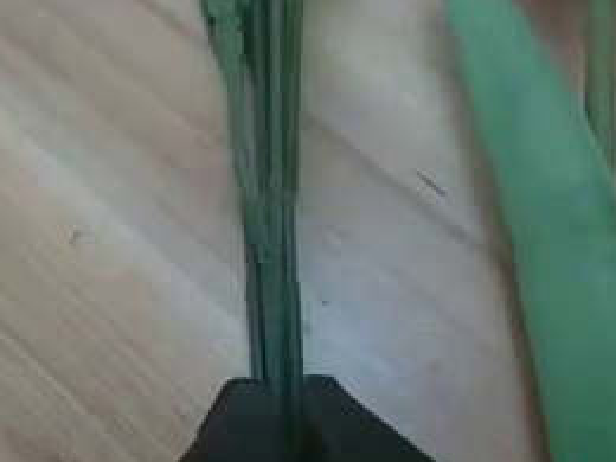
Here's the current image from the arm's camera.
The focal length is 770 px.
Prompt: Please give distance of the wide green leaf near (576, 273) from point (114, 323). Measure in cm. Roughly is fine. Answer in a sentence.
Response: That's roughly 6 cm.

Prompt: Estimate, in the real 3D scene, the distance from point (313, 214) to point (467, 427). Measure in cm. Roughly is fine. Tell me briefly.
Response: Just about 3 cm.

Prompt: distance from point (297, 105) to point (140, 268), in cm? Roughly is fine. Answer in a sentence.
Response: It comes to 3 cm.

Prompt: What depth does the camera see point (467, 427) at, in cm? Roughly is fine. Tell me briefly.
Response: Close to 10 cm.

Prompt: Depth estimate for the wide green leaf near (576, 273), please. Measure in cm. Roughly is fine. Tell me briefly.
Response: Estimated at 10 cm.

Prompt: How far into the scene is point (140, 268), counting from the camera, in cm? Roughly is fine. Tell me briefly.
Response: Roughly 10 cm.

